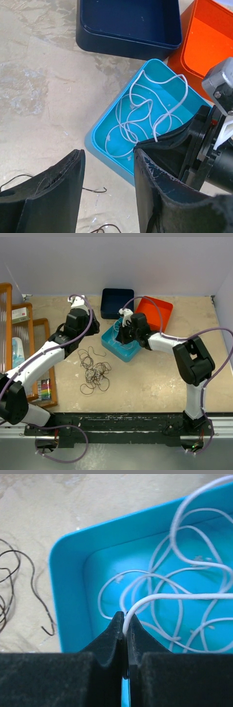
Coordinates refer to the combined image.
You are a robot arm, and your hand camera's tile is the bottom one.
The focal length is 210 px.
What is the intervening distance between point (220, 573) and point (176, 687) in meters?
0.165

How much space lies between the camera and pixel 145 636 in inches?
3.83

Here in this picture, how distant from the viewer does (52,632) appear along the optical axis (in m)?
0.230

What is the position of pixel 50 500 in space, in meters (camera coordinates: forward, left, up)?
(0.241, 0.073, 0.100)

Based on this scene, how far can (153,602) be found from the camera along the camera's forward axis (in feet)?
0.617

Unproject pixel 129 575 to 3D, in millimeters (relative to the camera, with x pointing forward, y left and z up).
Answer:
(200, -13, 14)

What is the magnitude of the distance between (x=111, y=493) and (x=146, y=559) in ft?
0.260

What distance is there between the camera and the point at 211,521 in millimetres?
177

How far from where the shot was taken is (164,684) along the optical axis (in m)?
0.030

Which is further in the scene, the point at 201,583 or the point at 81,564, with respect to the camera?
the point at 81,564

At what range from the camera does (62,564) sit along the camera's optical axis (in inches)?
6.98

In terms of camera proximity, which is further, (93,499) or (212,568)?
(93,499)

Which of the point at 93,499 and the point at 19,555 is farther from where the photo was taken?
the point at 19,555

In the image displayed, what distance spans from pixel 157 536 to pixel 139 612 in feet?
0.233

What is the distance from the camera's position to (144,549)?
196 millimetres

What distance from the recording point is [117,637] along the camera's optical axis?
0.095m

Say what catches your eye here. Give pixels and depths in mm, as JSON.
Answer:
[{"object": "light blue tray", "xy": [68, 600], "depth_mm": 178}]

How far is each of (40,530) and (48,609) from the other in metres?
0.090
